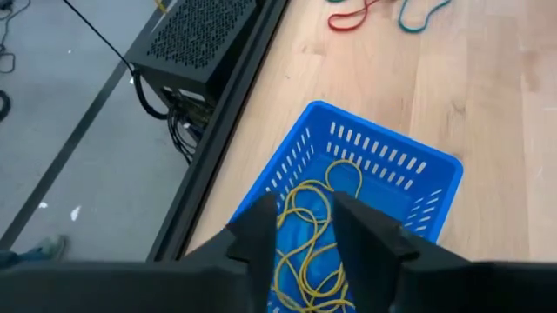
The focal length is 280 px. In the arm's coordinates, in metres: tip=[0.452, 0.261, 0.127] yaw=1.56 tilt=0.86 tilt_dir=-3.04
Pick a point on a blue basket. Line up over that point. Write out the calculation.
Blue basket: pixel (412, 174)
Spot straight below the gripper: (314, 261)
Offset right in the image ≈ 0.076 m
Offset up in the image ≈ 0.055 m
Image right, in the arm's axes = (cos(yaw), sin(yaw)) = (cos(1.56), sin(1.56)) = (0.011, 1.000)
Image up, in the arm's axes = (-sin(yaw), cos(yaw)) = (-1.000, 0.011)
Move = offset right × image right + offset up × image up = 0.076 × (0.011, 1.000) + 0.055 × (-1.000, 0.011) = (-0.054, 0.077) m
Target = tip + move = (0.452, 0.261) + (-0.054, 0.077) = (0.398, 0.338) m
Length of the move = √((-0.054)² + 0.077²) = 0.094 m
Lined up already (within 0.02 m)? 0.094 ≥ 0.02, so no
